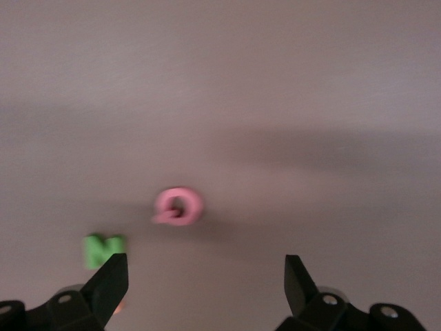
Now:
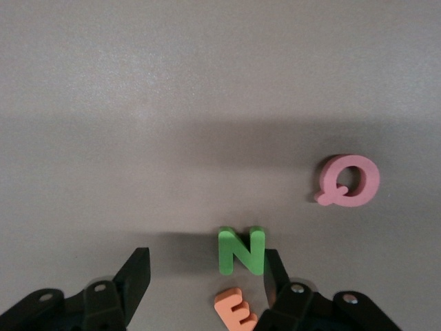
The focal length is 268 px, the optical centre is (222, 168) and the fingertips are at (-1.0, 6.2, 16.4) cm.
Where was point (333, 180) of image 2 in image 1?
[162, 206]
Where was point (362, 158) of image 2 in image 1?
[186, 190]
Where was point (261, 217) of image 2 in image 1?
[116, 226]
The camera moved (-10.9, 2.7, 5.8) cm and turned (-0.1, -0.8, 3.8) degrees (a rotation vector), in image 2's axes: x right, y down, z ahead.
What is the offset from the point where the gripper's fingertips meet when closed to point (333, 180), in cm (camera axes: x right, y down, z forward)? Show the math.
Match in image 1: (162, 206)
Lens distortion: small
Without the rotation = (162, 206) rotated by (0.1, 0.8, -3.8) degrees = (169, 209)
Shift in x = 169 - 333 = -164 px
Pixels from centre = 169 - 222 = -53 px
Depth = (focal length × move right - pixels from centre × move ahead) / shift = (268 × (-10.9) - (-53) × 5.8) / (-164) = (-2921.2 - (-307.4)) / (-164) = -2613.8 / (-164) = 15.9 cm
Right of the camera = (x - centre x) × depth / focal length = (333 - 222) × 15.9 / 268 = 6.6 cm
Down from the camera = (y - centre y) × depth / focal length = (180 - 168) × 15.9 / 268 = 0.7 cm
Offset = (right, down, depth) - fingertips = (6.6, 0.7, 15.9) - (-1.0, 6.2, 16.4) = (7.6, -5.5, -0.5) cm
If I closed now, would that point be between the fingertips? no
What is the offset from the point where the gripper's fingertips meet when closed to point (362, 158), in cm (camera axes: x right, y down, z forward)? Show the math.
Match in image 1: (186, 190)
Lens distortion: small
Without the rotation = (186, 190) rotated by (0.1, 0.8, -3.8) degrees = (191, 192)
Shift in x = 191 - 362 = -171 px
Pixels from centre = 191 - 222 = -31 px
Depth = (focal length × move right - pixels from centre × move ahead) / shift = (268 × (-10.9) - (-31) × 5.8) / (-171) = (-2921.2 - (-179.8)) / (-171) = -2741.4 / (-171) = 16.0 cm
Right of the camera = (x - centre x) × depth / focal length = (362 - 222) × 16.0 / 268 = 8.4 cm
Down from the camera = (y - centre y) × depth / focal length = (158 - 168) × 16.0 / 268 = -0.6 cm
Offset = (right, down, depth) - fingertips = (8.4, -0.6, 16.0) - (-1.0, 6.2, 16.4) = (9.4, -6.8, -0.4) cm
If I closed now, would that point be between the fingertips? no
